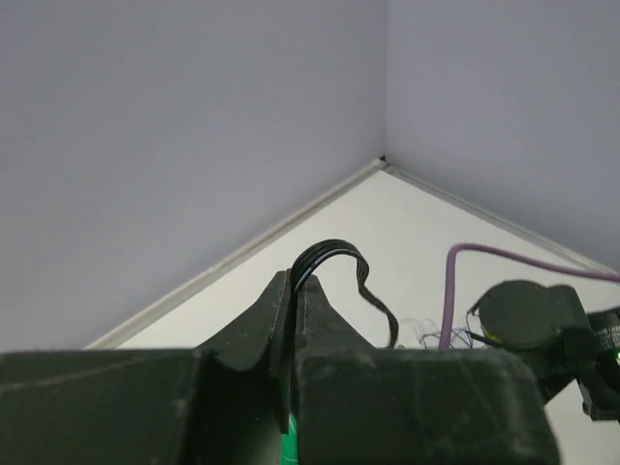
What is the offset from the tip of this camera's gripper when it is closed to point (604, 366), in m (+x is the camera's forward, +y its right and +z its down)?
(0.146, 0.235, 0.085)

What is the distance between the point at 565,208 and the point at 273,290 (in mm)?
795

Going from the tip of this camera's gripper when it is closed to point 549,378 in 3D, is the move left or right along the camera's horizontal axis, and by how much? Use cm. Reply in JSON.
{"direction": "right", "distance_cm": 19.8}

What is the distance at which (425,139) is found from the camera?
2.978ft

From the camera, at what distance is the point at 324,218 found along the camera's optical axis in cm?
88.5

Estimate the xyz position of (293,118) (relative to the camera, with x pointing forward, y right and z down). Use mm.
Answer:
(771, -40, -243)

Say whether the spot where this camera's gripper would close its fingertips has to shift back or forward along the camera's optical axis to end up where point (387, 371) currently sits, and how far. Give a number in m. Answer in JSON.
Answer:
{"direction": "back", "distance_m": 0.117}

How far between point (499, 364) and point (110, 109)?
2.045 feet

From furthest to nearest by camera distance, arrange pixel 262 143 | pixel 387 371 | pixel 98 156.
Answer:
1. pixel 262 143
2. pixel 98 156
3. pixel 387 371

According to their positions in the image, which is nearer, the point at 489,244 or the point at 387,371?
the point at 387,371

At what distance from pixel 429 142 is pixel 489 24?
287mm

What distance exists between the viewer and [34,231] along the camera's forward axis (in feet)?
1.81

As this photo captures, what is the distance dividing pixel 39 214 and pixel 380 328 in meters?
0.56

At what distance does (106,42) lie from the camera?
1.620ft

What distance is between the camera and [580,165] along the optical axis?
668 millimetres

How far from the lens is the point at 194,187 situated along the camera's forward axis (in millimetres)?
697

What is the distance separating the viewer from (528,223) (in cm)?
81.1

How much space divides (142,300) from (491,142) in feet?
2.55

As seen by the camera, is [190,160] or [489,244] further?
[489,244]

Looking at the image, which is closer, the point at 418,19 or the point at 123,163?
the point at 123,163

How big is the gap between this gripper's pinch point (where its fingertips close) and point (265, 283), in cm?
62.6

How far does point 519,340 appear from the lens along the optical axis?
0.879ft

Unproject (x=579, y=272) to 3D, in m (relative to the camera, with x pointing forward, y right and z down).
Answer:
(0.693, 0.493, 0.064)

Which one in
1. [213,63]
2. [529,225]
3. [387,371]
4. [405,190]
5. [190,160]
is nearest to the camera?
[387,371]

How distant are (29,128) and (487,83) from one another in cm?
75.7

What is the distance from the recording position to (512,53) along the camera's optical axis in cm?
65.7

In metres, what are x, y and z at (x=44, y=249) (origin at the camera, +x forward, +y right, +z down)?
(0.574, -0.411, 0.018)
